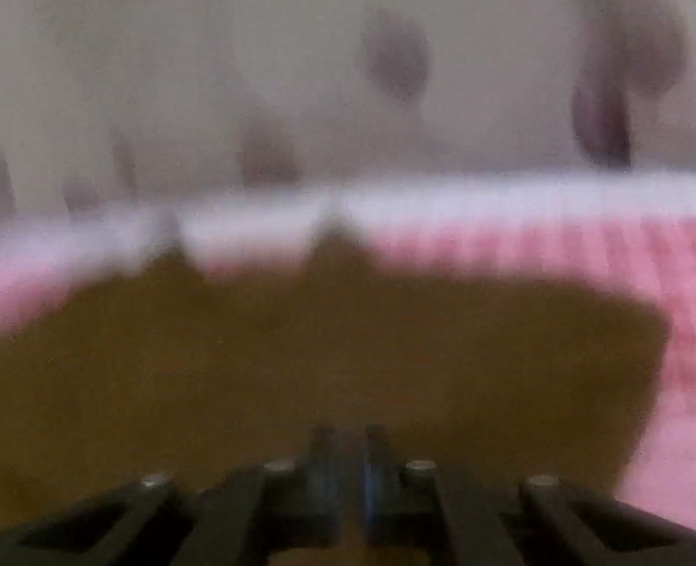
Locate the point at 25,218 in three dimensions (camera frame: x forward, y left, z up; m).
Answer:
(0.614, 0.403, 0.084)

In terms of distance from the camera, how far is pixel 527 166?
0.403 m

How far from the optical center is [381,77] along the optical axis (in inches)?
15.83

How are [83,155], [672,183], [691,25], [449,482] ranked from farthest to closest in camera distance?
[83,155]
[672,183]
[691,25]
[449,482]

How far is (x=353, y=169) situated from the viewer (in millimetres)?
452

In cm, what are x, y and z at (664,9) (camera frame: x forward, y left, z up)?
(27.7, -19.7, 17.3)

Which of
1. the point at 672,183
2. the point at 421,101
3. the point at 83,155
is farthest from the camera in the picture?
the point at 83,155

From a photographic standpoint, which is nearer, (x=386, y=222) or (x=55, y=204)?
(x=386, y=222)

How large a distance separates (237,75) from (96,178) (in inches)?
8.38

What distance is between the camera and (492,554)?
0.206ft

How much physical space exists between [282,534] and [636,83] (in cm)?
36.1

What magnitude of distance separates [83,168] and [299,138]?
10.14 inches

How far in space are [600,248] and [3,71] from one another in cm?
59.7

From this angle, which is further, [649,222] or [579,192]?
[579,192]

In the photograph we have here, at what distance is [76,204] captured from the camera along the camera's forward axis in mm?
573

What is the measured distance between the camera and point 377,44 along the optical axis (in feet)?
1.274

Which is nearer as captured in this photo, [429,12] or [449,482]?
[449,482]

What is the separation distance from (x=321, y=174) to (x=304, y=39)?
116 mm

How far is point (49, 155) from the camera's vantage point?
543 mm

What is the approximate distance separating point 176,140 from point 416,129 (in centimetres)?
21.8

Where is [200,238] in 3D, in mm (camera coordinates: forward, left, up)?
(442, 120, 36)

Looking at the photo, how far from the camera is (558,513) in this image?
72 millimetres

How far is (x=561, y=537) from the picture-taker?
0.216 feet
